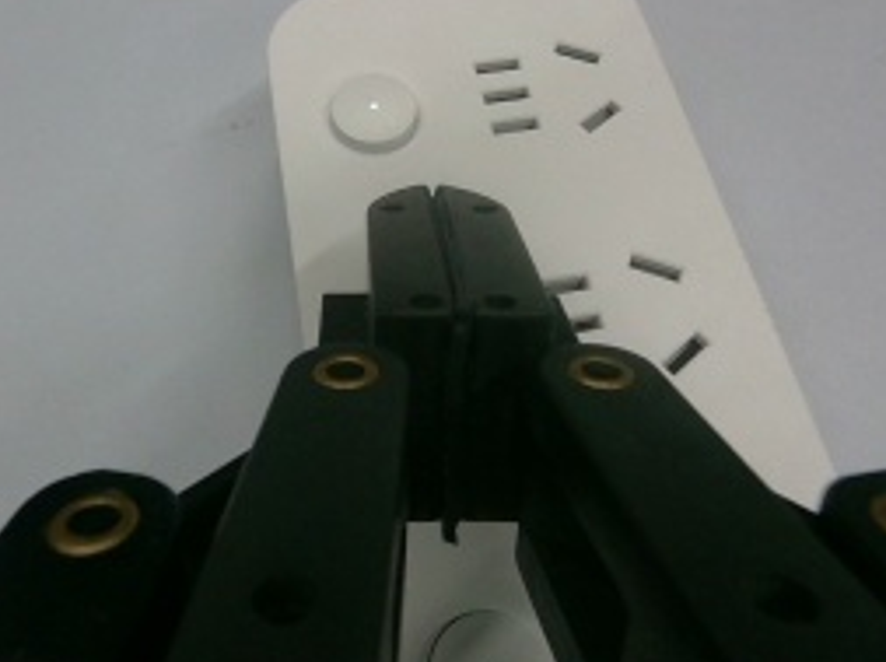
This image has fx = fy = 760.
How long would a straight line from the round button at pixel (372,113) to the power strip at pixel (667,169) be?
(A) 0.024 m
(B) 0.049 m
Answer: (B)
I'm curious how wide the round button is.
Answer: 0.015 m.
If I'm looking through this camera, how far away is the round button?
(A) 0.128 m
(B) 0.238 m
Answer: (A)
